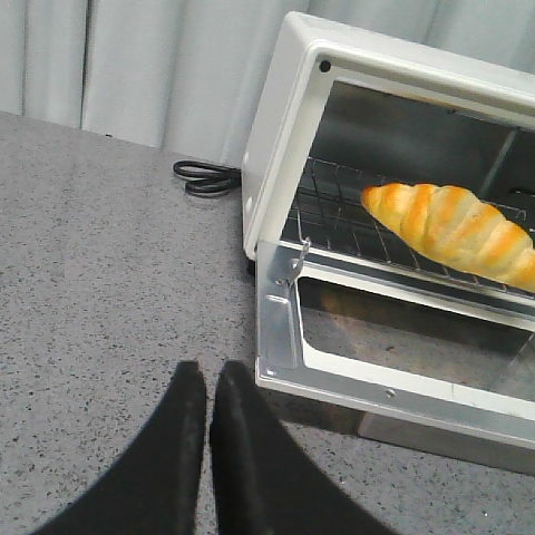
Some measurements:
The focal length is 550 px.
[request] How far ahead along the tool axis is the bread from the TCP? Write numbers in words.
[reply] Twenty-nine centimetres.
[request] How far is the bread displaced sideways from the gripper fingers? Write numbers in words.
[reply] Seventeen centimetres right.
